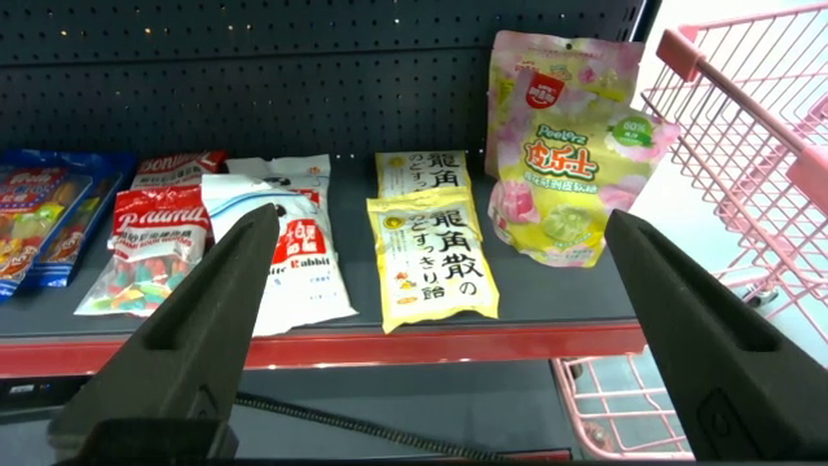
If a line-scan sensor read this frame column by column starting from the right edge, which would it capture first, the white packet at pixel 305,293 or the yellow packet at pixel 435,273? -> The yellow packet.
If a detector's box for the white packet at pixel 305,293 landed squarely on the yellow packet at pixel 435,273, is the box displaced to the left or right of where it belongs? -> Right.
